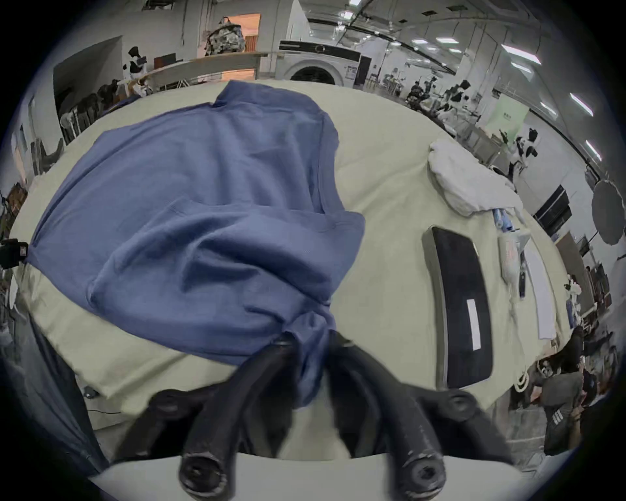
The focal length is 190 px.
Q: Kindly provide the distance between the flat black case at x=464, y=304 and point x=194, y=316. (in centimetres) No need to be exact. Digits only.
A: 22
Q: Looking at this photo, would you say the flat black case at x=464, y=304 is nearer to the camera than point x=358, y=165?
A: yes
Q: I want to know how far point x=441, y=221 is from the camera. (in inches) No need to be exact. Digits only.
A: 8
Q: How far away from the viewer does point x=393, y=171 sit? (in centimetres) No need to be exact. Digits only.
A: 23
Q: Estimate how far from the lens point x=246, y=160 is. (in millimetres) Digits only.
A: 186
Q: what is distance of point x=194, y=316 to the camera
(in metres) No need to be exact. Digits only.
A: 0.09
